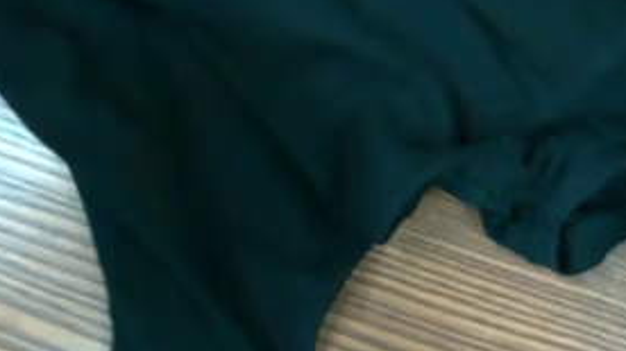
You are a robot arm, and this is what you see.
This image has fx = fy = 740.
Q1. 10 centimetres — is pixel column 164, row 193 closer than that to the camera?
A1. no

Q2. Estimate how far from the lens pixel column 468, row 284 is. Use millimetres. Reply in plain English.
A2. The z-distance from the camera to pixel column 468, row 284 is 351 millimetres.

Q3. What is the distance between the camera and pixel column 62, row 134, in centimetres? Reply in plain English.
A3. Relative to the camera, pixel column 62, row 134 sits at a depth of 34.4 centimetres.

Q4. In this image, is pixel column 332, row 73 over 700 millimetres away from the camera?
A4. no

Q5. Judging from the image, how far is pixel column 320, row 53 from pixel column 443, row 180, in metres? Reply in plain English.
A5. The vector from pixel column 320, row 53 to pixel column 443, row 180 has a length of 0.077 metres.

